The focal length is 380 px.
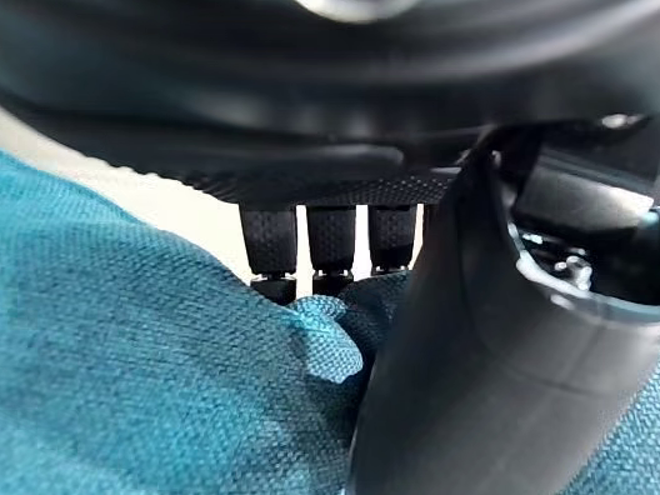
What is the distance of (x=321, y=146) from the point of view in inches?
2.78

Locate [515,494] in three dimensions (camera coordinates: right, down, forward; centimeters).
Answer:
(4.1, 5.4, 8.0)

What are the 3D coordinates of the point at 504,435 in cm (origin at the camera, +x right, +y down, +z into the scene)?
(3.5, 3.8, 7.3)

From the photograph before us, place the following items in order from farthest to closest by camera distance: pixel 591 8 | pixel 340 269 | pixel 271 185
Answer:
pixel 340 269 > pixel 271 185 > pixel 591 8

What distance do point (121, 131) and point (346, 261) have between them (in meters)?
0.099

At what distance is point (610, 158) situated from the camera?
6.0 cm

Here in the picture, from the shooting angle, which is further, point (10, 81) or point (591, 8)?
point (10, 81)

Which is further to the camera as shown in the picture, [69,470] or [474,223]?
[69,470]

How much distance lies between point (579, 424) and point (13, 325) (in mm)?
143

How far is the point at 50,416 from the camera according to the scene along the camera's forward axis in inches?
4.16

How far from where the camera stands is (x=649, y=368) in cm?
6.3

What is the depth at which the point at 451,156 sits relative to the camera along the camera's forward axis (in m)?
0.074

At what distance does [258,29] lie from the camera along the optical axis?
5.6 centimetres

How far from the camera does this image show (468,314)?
68 millimetres

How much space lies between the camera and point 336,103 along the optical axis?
6.1 centimetres

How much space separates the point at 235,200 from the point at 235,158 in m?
0.019

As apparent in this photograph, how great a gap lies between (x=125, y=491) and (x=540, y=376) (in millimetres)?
98

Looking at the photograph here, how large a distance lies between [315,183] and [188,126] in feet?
0.092

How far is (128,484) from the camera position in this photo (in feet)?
0.318

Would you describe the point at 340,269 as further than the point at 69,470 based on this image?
Yes

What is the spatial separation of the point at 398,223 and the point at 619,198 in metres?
0.075

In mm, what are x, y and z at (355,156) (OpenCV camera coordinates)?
(5, -18, 75)

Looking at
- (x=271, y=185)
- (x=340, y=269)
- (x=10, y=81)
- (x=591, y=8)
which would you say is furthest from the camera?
(x=340, y=269)
